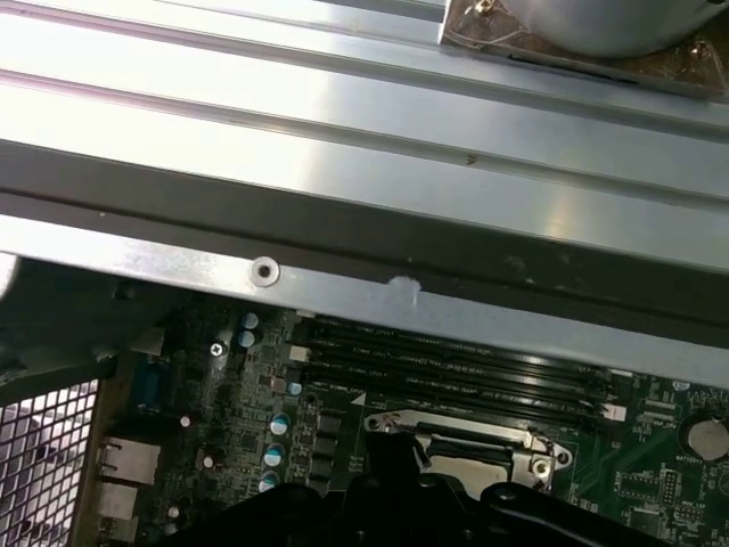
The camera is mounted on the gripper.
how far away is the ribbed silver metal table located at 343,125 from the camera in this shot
0.249 m
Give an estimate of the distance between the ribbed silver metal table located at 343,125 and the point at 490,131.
0.082 m
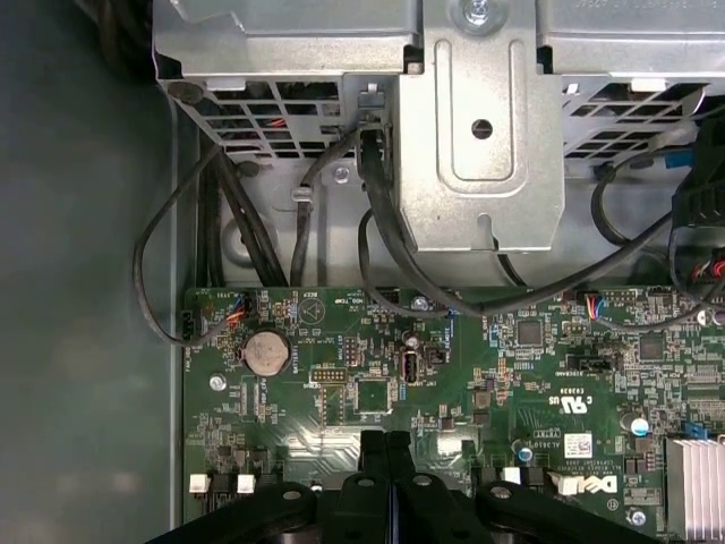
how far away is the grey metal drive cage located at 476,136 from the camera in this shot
0.132 m
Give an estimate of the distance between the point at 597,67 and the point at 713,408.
0.174 m
